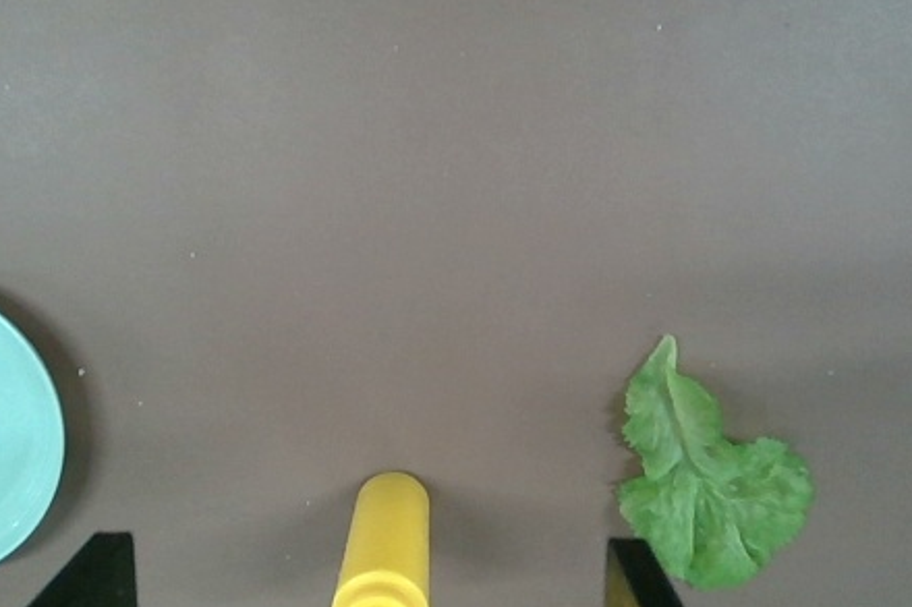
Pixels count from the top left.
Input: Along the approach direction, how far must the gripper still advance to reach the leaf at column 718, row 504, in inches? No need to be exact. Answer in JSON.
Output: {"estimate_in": 13}
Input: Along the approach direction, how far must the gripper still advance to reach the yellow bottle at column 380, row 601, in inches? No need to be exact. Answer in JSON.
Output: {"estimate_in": 8}
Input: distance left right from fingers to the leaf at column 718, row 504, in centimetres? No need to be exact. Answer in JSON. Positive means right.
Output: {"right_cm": 20}
